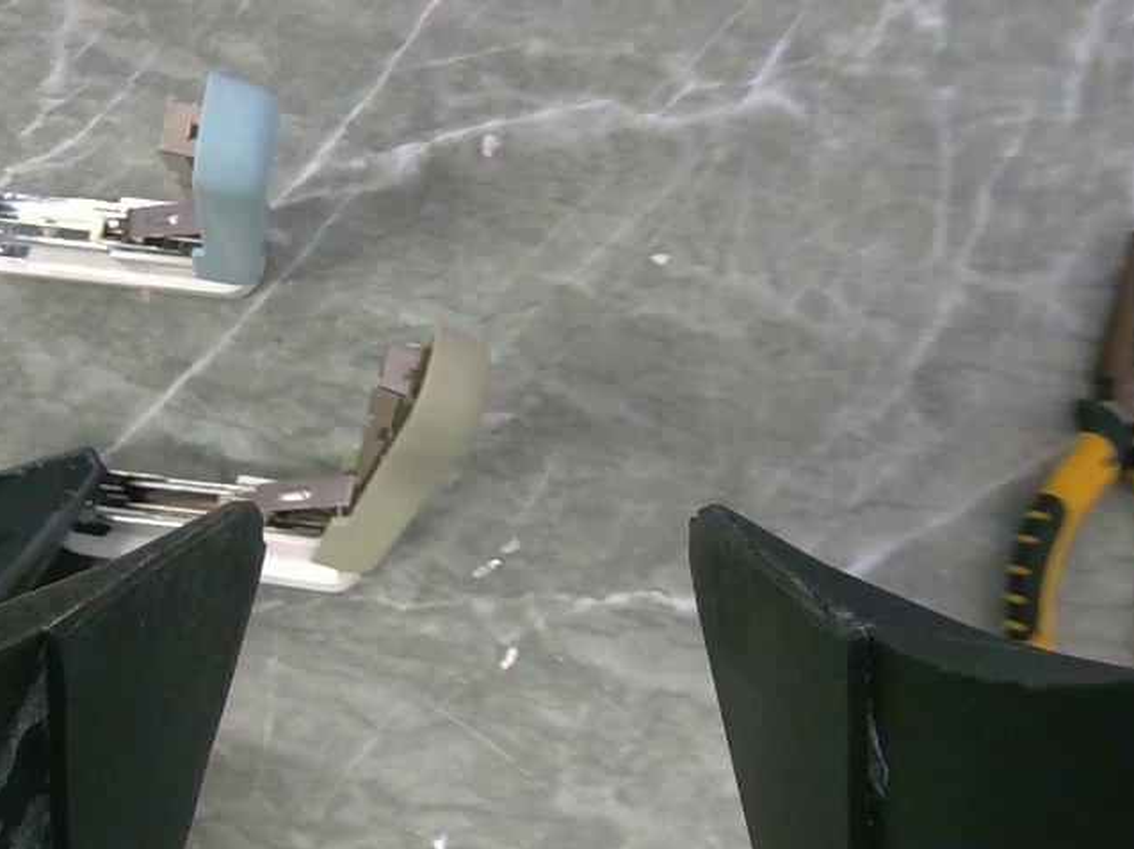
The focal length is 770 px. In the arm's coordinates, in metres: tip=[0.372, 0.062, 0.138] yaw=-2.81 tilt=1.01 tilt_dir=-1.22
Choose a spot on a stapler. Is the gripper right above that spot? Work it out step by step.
Stapler: pixel (32, 223)
Where the gripper would land: (499, 524)
Error right in the image ≈ -0.163 m
Error up in the image ≈ 0.104 m
Image right, in the arm's axes = (cos(yaw), sin(yaw)) = (cos(-2.81), sin(-2.81)) = (-0.946, -0.326)
Image up, in the arm's axes = (-sin(yaw), cos(yaw)) = (0.326, -0.946)
Move = error right × image right + error up × image up = -0.163 × (-0.946, -0.326) + 0.104 × (0.326, -0.946) = (0.188, -0.045) m
Goal = tip + move = (0.372, 0.062) + (0.188, -0.045) = (0.560, 0.017) m
Length of the move = √(0.188² + (-0.045)²) = 0.193 m
Lined up (within 0.02 m)? 0.193 ≥ 0.02, so no
